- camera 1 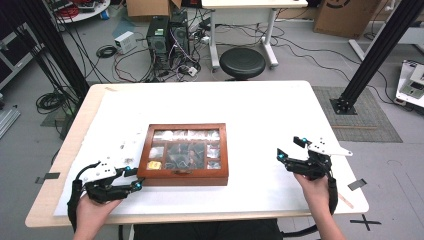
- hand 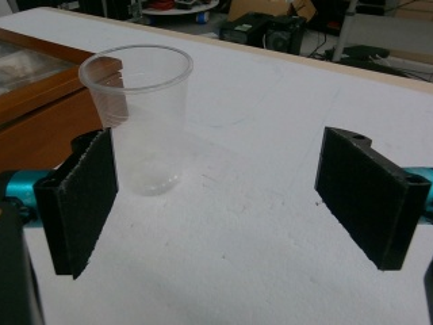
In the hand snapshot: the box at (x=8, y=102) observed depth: 20 cm
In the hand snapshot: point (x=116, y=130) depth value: 18 cm
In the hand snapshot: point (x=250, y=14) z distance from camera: 181 cm
